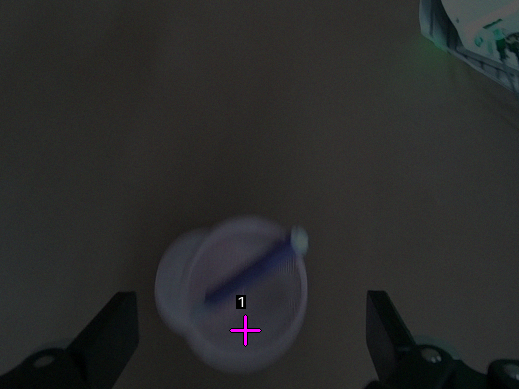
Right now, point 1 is 11cm from the gripper tips.
